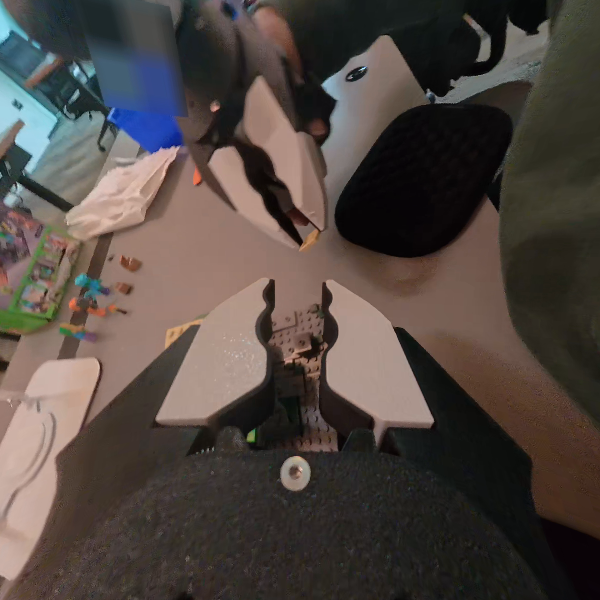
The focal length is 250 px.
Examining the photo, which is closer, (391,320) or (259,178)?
(259,178)

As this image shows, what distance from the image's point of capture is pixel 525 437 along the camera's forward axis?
0.515ft

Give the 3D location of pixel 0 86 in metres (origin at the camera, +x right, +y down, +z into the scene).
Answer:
(-4.779, -3.404, 4.012)

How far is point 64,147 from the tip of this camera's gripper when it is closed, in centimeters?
579.7

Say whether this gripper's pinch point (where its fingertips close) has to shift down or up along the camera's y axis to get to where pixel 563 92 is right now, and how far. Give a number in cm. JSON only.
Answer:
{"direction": "up", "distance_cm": 9.4}

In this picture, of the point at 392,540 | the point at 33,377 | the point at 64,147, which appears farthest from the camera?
the point at 64,147

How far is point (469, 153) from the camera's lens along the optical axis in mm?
233

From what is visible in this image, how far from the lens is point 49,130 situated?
4519 mm

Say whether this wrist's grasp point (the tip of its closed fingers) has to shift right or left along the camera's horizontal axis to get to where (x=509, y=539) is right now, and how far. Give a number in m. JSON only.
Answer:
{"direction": "right", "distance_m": 0.038}

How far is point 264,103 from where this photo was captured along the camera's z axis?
0.487 feet

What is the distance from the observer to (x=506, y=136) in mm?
228

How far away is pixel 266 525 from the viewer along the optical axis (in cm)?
4.2

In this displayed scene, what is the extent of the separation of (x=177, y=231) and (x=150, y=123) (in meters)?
0.268

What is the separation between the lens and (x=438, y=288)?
0.214 meters

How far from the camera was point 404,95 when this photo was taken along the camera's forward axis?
1.068ft

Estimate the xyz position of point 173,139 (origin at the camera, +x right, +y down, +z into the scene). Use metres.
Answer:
(-0.266, -0.338, 0.530)

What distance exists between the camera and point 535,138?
0.473ft

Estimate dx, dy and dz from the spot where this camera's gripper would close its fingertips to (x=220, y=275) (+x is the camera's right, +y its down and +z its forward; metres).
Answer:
(-0.102, -0.023, 0.184)

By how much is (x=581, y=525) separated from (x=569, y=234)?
156mm

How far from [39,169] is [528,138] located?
607.0 cm

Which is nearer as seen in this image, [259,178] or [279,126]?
[279,126]

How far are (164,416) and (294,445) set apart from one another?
175 millimetres

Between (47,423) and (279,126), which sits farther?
(47,423)

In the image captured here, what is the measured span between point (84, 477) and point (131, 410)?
0.015 m

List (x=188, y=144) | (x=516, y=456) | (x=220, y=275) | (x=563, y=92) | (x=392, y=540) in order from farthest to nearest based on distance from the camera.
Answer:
(x=220, y=275) → (x=188, y=144) → (x=516, y=456) → (x=563, y=92) → (x=392, y=540)

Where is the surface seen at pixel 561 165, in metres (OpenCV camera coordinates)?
(0.140, -0.072, 0.134)

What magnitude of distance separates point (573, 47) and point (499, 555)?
20.0cm
